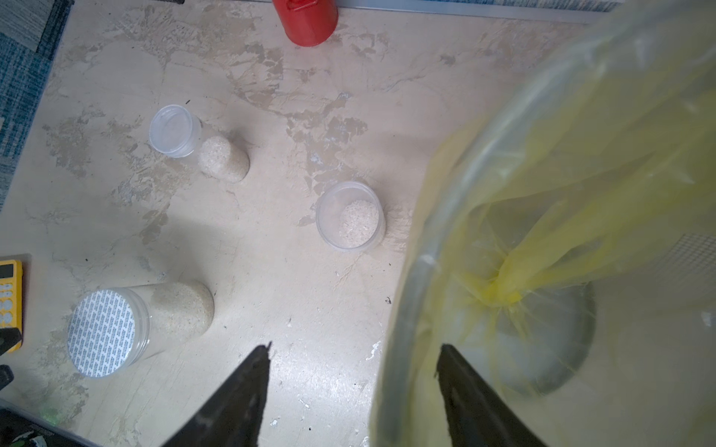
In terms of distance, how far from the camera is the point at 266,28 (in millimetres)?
429

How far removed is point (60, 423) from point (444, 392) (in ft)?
2.03

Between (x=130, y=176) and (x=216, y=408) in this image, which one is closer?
(x=216, y=408)

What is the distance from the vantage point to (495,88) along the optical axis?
0.36m

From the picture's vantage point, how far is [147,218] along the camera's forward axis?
0.41 m

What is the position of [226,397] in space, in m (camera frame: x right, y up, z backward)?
(-0.035, -0.046, -0.070)

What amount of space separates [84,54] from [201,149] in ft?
1.42

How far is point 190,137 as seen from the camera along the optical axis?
0.28 m

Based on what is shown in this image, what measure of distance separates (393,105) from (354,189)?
0.20 metres

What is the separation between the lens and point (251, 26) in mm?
434

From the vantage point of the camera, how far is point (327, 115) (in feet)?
1.28

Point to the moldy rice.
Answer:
[358, 224]

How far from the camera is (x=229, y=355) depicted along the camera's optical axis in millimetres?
366

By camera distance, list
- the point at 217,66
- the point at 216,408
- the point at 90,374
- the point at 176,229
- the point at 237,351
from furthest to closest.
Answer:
1. the point at 217,66
2. the point at 176,229
3. the point at 237,351
4. the point at 90,374
5. the point at 216,408

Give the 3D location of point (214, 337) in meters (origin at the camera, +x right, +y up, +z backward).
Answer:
(-0.206, -0.161, -0.372)

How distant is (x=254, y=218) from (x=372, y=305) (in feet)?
0.70

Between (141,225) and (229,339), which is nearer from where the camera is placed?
(229,339)

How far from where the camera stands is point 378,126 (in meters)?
0.38
